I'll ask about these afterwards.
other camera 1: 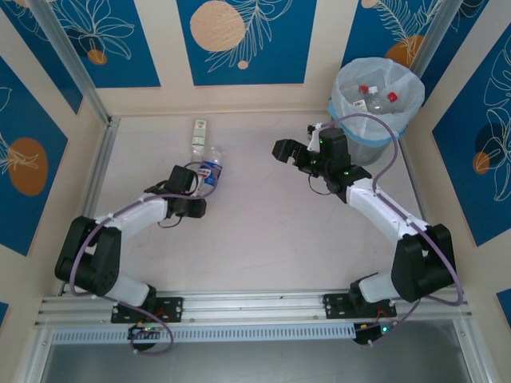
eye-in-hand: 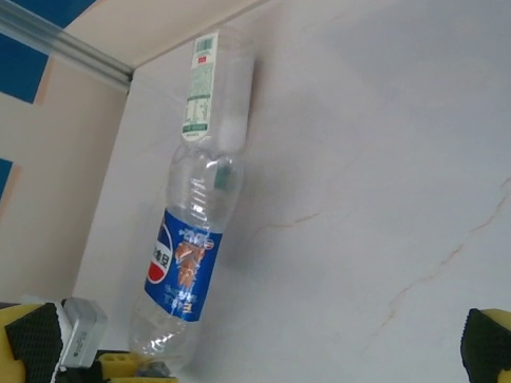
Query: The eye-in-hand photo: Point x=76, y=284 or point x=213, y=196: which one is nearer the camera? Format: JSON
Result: {"result": "point x=213, y=196"}
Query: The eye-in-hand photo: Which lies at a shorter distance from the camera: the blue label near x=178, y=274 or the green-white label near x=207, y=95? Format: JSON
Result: {"result": "blue label"}
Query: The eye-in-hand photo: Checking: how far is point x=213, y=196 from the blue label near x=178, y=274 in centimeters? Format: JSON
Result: {"result_cm": 7.0}
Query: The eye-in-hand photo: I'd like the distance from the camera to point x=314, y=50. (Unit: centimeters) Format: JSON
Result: {"result_cm": 43.0}
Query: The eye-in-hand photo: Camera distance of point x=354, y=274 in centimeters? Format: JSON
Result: {"result_cm": 32.4}
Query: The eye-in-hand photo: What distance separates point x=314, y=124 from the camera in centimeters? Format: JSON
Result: {"result_cm": 40.0}
